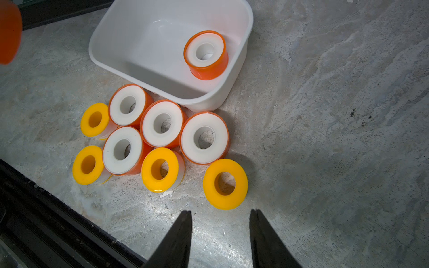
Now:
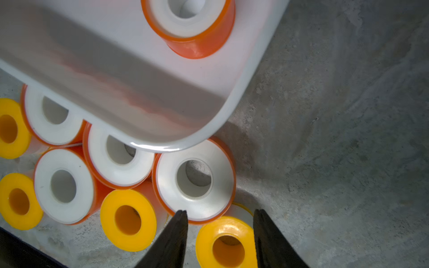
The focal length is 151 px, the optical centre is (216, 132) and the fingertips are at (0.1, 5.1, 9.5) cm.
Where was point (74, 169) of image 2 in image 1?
[132, 137]
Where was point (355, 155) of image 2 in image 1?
[301, 124]
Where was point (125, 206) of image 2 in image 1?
[159, 159]
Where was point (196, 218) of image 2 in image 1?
[204, 162]
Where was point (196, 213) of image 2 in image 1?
[204, 158]
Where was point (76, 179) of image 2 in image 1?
[132, 143]
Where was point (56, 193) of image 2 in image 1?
[115, 155]
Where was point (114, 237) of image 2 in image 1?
[148, 181]
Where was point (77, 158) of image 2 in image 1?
[135, 130]
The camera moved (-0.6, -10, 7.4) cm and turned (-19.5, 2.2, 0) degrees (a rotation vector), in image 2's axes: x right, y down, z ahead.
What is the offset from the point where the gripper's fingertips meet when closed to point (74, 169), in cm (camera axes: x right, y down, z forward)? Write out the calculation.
Same point in image 1: (132, 137)
Lens distortion: small
With the camera's turn undone = (132, 137) rotated by (19.5, -2.2, 0) degrees = (120, 84)
Disparity in y = 84 - 169 = -85 px
Pixels from centre = 84 - 132 = -48 px
Depth = (focal length * move down - pixels from centre * move ahead) / disparity = (151 * (-10) - (-48) * 7.4) / (-85) = (-1510 - (-355.2)) / (-85) = -1154.8 / (-85) = 13.6 cm
Right of the camera ~ -12.8 cm
Down from the camera ~ 3.1 cm
From the fingertips = (right, down, depth) - fingertips = (-12.8, 3.1, 13.6) - (0.1, 5.1, 9.5) = (-12.9, -2.0, 4.1) cm
Between the fingers? no
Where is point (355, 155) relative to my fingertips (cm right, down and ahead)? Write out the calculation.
Same point in image 1: (301, 124)
Lens distortion: small
With the camera's turn undone = (301, 124) rotated by (19.5, -2.2, 0) degrees = (300, 70)
Disparity in y = 70 - 155 = -85 px
Pixels from centre = 70 - 132 = -62 px
Depth = (focal length * move down - pixels from centre * move ahead) / disparity = (151 * (-10) - (-62) * 7.4) / (-85) = (-1510 - (-458.8)) / (-85) = -1051.2 / (-85) = 12.4 cm
Right of the camera = (x - centre x) * depth / focal length = (355 - 216) * 12.4 / 151 = 11.4 cm
Down from the camera = (y - centre y) * depth / focal length = (155 - 132) * 12.4 / 151 = 1.9 cm
From the fingertips = (right, down, depth) - fingertips = (11.4, 1.9, 12.4) - (0.1, 5.1, 9.5) = (11.3, -3.2, 2.9) cm
Between the fingers? no
